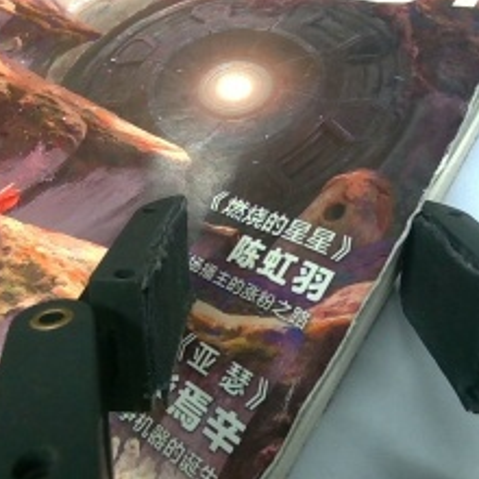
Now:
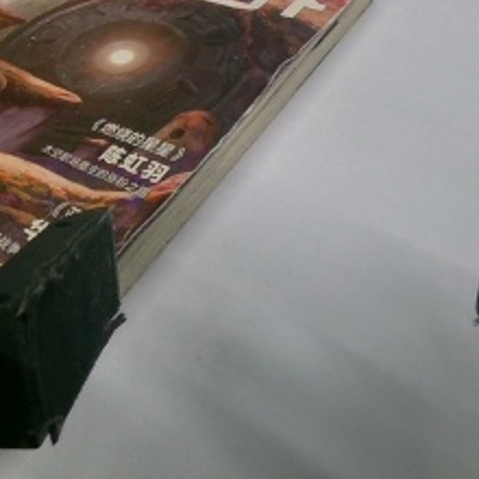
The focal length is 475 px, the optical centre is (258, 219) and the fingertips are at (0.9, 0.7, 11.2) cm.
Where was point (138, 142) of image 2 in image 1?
[279, 229]
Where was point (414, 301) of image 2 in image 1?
out of view
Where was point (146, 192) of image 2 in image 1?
[306, 319]
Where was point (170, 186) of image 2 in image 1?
[342, 308]
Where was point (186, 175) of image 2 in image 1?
[364, 287]
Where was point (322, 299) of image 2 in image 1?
out of view
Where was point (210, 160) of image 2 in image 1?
[392, 260]
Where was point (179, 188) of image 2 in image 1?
[359, 313]
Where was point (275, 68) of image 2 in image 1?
[469, 90]
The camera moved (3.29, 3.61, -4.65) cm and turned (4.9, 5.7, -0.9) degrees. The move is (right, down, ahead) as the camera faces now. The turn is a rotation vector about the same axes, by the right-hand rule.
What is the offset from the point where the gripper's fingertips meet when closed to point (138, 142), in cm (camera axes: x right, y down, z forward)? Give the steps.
Match in image 1: (279, 229)
Lens distortion: small
Without the rotation = (279, 229) rotated by (-4.9, -5.7, 0.9) degrees = (231, 270)
Disparity in y = 270 − 142 = 128 px
Pixels from centre = 270 − 219 = 51 px
Depth = (focal length × move down − pixels from centre × move ahead) / disparity = (475 × 3.61 − 51 × (-4.65)) / 128 = (1714.75 − (-237.15)) / 128 = 1951.9 / 128 = 15.2 cm
Right of the camera = (x − centre x) × depth / focal length = (138 − 258) × 15.2 / 475 = -3.8 cm
Down from the camera = (y − centre y) × depth / focal length = (142 − 219) × 15.2 / 475 = -2.5 cm
From the fingertips = (right, down, depth) − fingertips = (-3.8, -2.5, 15.2) − (0.9, 0.7, 11.2) = (-4.7, -3.2, 4.0) cm
Would closing now pinch that exact spot? no
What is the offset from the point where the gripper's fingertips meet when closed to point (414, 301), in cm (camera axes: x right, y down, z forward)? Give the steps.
Match in image 1: out of view, so can't triangulate
Depth by eye ≈ 13.0 cm
Right of the camera = (x − centre x) × depth / focal length = (414 − 258) × 13.0 / 475 = 4.3 cm
Down from the camera = (y − centre y) × depth / focal length = (301 − 219) × 13.0 / 475 = 2.2 cm
From the fingertips = (right, down, depth) − fingertips = (4.3, 2.2, 13.0) − (0.9, 0.7, 11.2) = (3.4, 1.5, 1.8) cm
Would closing now pinch that exact spot? no
